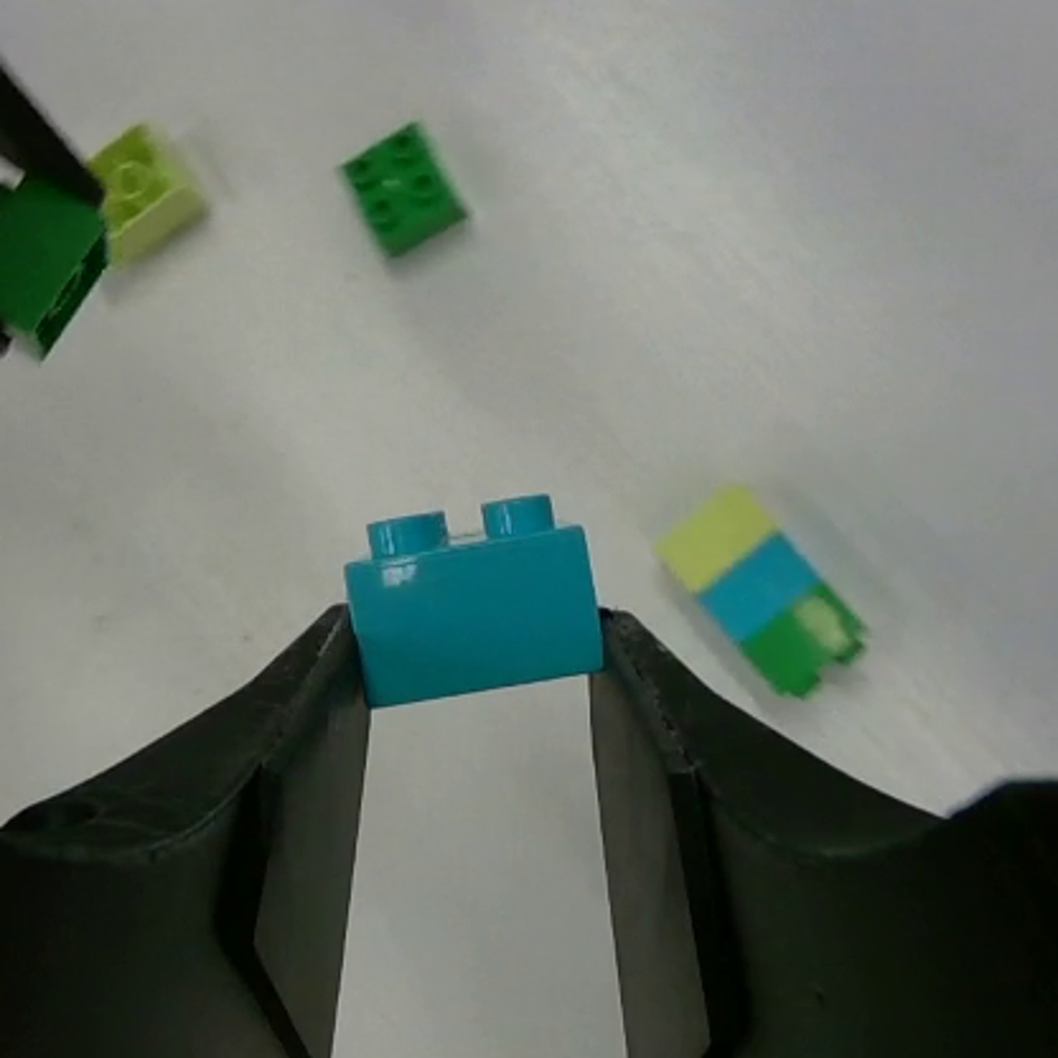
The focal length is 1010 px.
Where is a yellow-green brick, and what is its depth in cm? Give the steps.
Position in the image: (151, 189)
Edges: (105, 146), (167, 239)
Apparent span = sqrt((167 - 105)^2 + (239 - 146)^2) = 112 px
Actual span ≈ 3.8 cm
Distance from the camera = focal length * actual span / apparent span = 1010 * 3.8 / 112 = 34.3 cm
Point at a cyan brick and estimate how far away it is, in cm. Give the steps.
Position in the image: (469, 609)
Edges: (353, 618), (591, 579)
Apparent span = sqrt((591 - 353)^2 + (618 - 579)^2) = 241 px
Actual span ≈ 3.2 cm
Distance from the camera = focal length * actual span / apparent span = 1010 * 3.2 / 241 = 13.4 cm
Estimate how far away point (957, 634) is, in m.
0.304
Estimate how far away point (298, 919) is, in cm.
9.2
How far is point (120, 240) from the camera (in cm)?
35.7
